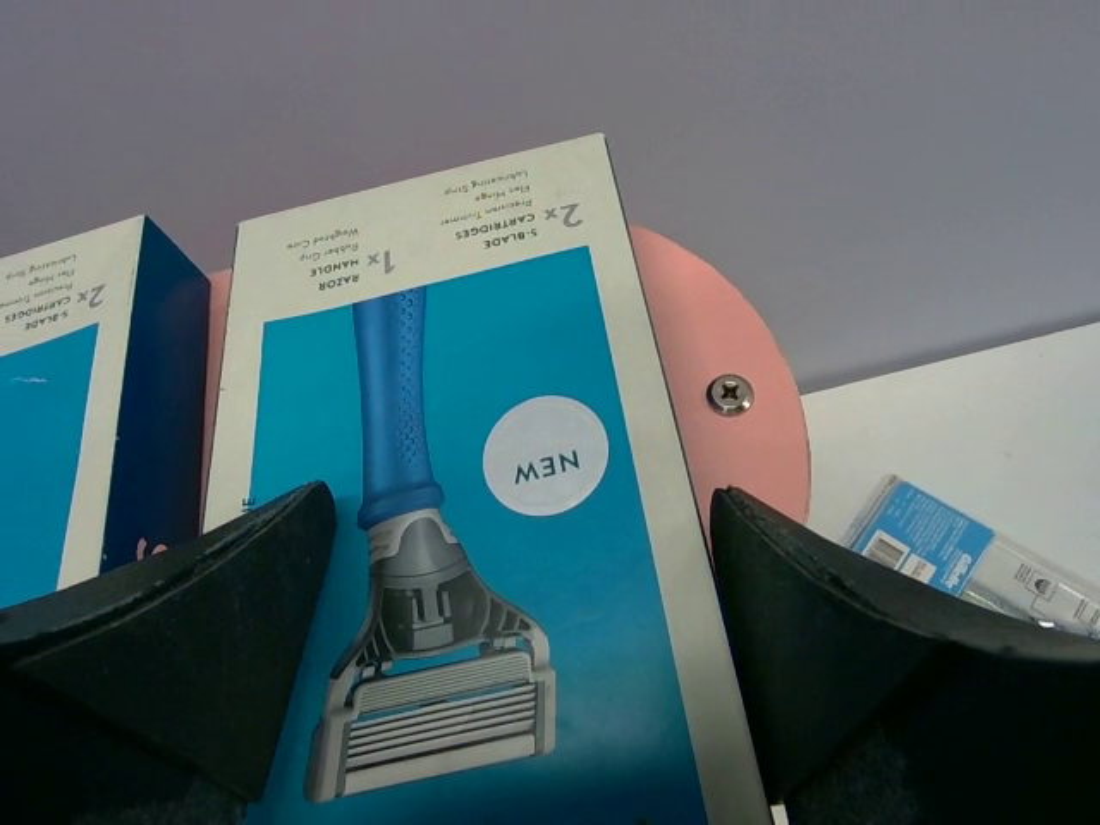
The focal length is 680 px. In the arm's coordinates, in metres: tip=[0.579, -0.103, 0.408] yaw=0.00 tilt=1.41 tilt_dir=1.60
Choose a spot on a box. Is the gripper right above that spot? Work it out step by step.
Box: pixel (105, 310)
Spot straight below the gripper: (523, 497)
Error right in the picture: about -0.123 m
Error up in the picture: about 0.061 m
Picture right, in the arm's axes = (cos(yaw), sin(yaw)) = (cos(0.00), sin(0.00)) = (1.000, 0.000)
Picture up, in the arm's axes = (-sin(yaw), cos(yaw)) = (0.000, 1.000)
Move = error right * picture right + error up * picture up = -0.123 * (1.000, 0.000) + 0.061 * (0.000, 1.000) = (-0.123, 0.061) m
Goal = tip + move = (0.579, -0.103) + (-0.123, 0.061) = (0.456, -0.042) m
Distance to move = sqrt((-0.123)^2 + 0.061^2) = 0.137 m
Lined up (within 0.02 m)? 0.137 >= 0.02, so no
